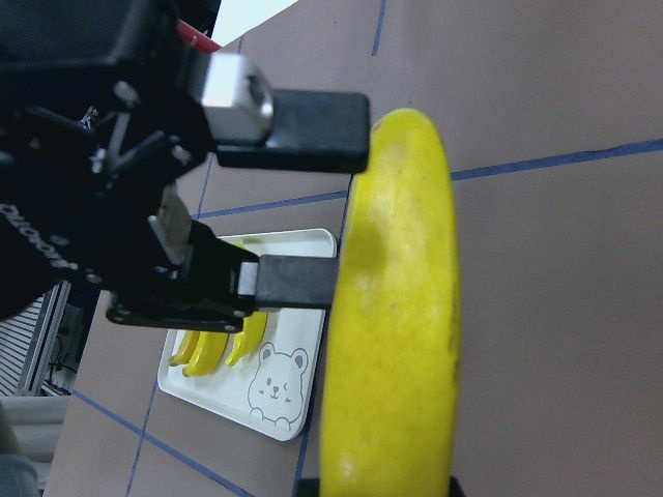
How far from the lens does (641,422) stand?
0.337m

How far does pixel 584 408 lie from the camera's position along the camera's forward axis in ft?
1.197

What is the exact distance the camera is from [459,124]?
1.734 feet

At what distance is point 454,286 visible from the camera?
0.434 feet

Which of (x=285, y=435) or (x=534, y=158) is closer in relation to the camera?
(x=534, y=158)

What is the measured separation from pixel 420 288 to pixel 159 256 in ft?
0.325

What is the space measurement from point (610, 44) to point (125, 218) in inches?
17.96

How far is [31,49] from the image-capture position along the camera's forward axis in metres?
0.105

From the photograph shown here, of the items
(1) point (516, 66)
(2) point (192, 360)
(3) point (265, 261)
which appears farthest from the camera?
(2) point (192, 360)

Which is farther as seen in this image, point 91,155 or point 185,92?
point 91,155

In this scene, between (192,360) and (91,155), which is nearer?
(91,155)

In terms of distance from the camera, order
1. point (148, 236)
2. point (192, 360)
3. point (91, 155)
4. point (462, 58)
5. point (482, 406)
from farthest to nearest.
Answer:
point (192, 360), point (462, 58), point (482, 406), point (148, 236), point (91, 155)

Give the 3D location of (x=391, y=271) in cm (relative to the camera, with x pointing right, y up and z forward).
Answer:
(1.7, -0.7, 13.6)

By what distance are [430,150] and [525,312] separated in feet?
1.020

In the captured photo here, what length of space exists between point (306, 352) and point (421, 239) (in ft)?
1.576

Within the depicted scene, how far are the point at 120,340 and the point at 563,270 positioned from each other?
89.1cm

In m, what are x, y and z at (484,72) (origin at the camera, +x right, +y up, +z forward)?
(0.166, 0.191, 0.524)

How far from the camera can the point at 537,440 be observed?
1.254 ft

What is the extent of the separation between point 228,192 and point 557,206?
0.584 meters

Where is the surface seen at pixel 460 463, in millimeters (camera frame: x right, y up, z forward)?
(112, -191, 421)

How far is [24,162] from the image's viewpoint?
5.28 inches

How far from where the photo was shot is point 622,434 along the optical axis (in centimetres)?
34.3

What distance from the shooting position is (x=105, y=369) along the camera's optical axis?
3.336 ft
